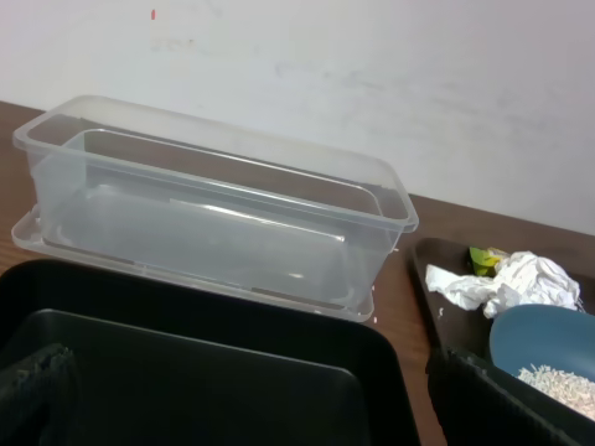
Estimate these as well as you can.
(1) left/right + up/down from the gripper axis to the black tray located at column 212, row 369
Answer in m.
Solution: 0.027m to the left, then 0.142m down
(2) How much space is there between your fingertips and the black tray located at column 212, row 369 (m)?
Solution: 0.198m
